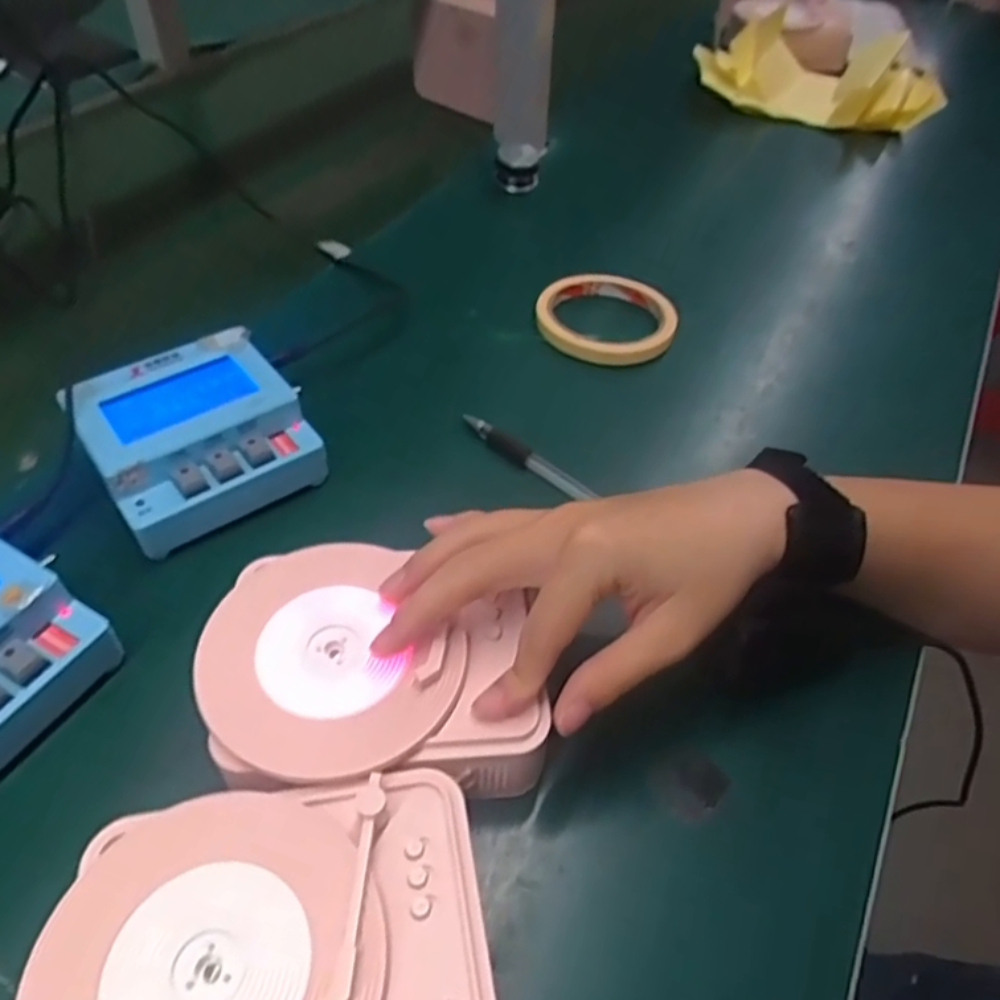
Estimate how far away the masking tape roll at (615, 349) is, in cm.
52.7
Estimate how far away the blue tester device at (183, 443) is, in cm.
40.1
